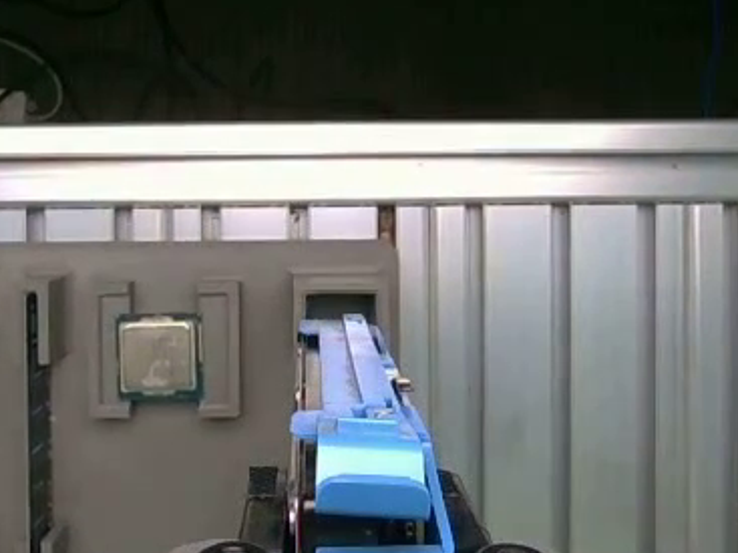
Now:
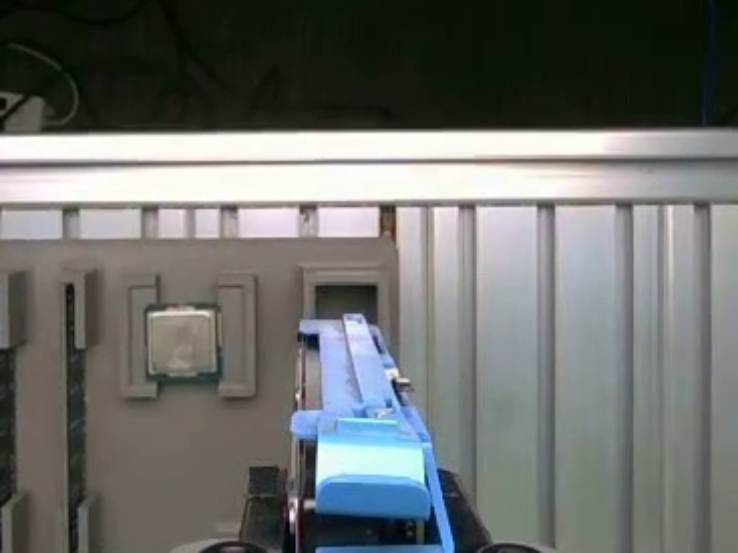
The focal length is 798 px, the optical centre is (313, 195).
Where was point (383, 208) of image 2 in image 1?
[381, 207]
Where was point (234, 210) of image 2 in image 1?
[216, 209]
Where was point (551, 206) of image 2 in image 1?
[566, 205]
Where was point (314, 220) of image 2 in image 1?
[305, 220]
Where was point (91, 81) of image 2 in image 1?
[76, 75]
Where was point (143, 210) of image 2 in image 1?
[116, 209]
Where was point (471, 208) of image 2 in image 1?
[478, 207]
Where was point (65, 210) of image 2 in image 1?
[29, 209]
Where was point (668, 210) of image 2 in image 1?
[694, 209]
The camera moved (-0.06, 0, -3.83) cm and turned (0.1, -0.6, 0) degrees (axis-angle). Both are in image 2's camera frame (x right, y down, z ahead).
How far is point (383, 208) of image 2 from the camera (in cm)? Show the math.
Match in image 1: (381, 207)
Lens distortion: small
Without the rotation = (381, 207) rotated by (-0.1, 0.6, 0) degrees = (389, 208)
Parallax in x = 389 - 383 = 6 px, too small to triangulate
Depth ≈ 40.4 cm
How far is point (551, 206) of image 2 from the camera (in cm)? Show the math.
Match in image 1: (566, 205)
Lens distortion: small
Without the rotation = (566, 205) rotated by (-0.1, 0.6, 0) degrees = (575, 206)
Parallax in x = 575 - 551 = 24 px
Pixels from centre = 575 - 313 = 262 px
Depth = (focal length × move right - pixels from centre × move ahead) / parallax = (798 × (-0.06) - 262 × (-3.83)) / 24 = (-47.88 - (-1003.46)) / 24 = 955.58 / 24 = 39.8 cm
